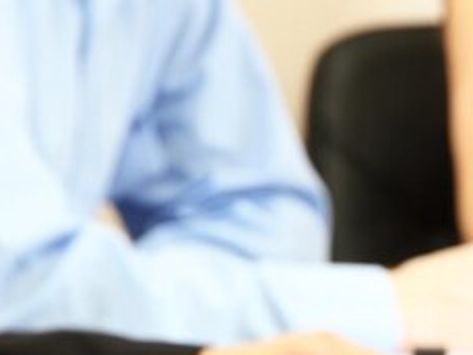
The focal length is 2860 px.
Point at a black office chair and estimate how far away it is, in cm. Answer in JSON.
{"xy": [385, 143], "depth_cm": 247.6}
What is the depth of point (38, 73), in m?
1.740
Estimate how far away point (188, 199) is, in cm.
195.5
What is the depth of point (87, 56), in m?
1.799
